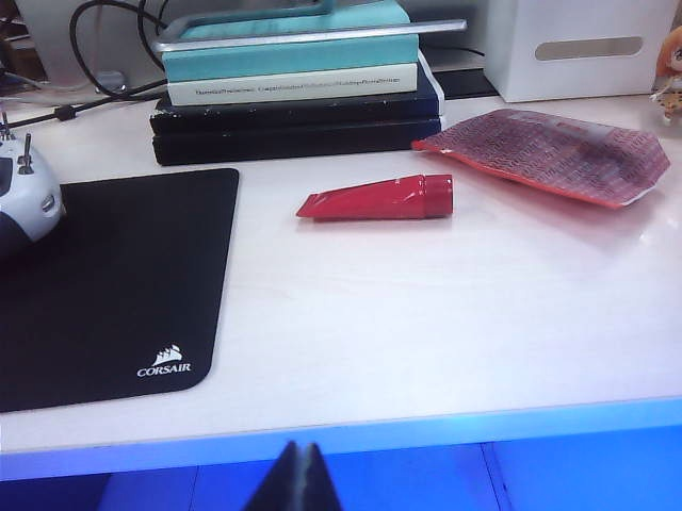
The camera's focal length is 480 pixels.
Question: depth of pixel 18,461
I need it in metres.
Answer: 0.247

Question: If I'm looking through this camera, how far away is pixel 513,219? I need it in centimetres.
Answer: 38.2

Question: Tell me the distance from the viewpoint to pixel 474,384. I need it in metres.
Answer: 0.260

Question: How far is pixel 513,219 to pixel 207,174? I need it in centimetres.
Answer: 28.9

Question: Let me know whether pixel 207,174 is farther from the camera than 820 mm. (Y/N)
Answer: N

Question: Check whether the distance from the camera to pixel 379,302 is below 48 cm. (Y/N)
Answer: Y

